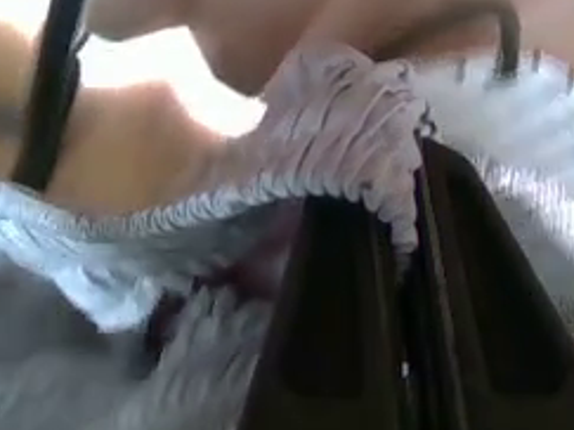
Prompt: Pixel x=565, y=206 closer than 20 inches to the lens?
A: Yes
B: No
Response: B

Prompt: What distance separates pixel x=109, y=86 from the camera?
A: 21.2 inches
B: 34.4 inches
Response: B

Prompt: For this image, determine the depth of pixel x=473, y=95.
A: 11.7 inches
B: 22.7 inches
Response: B

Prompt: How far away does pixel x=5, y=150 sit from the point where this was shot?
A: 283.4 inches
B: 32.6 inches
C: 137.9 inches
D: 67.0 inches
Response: B

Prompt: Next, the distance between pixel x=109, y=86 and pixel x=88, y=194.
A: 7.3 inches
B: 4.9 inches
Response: B

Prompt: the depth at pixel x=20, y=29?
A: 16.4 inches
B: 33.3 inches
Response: B

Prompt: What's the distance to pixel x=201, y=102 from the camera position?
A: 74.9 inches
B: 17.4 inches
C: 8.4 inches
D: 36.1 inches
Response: D

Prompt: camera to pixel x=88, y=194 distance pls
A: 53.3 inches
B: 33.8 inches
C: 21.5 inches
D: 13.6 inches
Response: B

